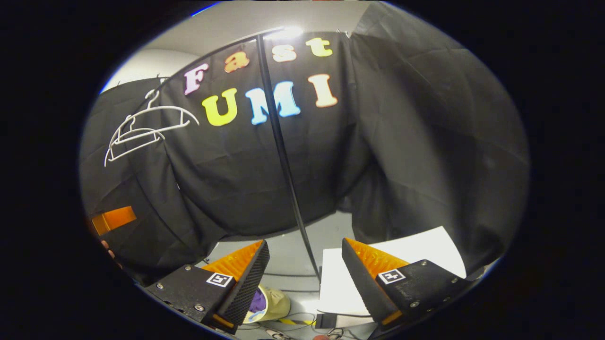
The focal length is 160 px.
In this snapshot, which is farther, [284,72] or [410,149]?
[284,72]

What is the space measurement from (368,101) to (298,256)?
136.2 centimetres

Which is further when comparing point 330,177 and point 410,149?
point 330,177

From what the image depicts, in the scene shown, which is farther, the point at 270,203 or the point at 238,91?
the point at 270,203

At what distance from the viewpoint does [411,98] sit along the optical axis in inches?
19.18

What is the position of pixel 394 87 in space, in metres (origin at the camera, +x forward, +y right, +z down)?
(0.569, 0.480, -0.513)

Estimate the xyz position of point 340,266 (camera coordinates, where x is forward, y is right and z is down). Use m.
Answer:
(0.395, 0.119, 0.338)

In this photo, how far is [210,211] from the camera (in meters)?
1.190

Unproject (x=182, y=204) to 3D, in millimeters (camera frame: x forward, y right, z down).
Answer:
(943, -1009, 289)

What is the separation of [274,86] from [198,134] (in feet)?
2.485

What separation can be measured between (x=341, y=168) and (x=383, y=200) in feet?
1.582

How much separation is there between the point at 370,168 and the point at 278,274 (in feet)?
3.832

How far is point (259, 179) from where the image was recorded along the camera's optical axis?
1203 millimetres

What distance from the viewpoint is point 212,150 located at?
1069mm

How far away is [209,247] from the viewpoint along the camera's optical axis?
1097 millimetres

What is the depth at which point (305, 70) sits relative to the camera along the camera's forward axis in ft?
3.007

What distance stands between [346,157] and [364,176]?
0.784 feet

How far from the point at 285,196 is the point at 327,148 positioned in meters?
0.584

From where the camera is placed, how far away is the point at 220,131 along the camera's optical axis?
3.382 feet

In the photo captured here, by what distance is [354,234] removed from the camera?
1.114 metres

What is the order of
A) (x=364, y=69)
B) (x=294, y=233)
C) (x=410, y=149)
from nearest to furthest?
(x=410, y=149) → (x=364, y=69) → (x=294, y=233)

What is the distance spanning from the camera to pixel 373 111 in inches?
31.58

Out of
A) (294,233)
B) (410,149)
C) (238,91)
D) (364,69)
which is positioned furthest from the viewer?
(294,233)
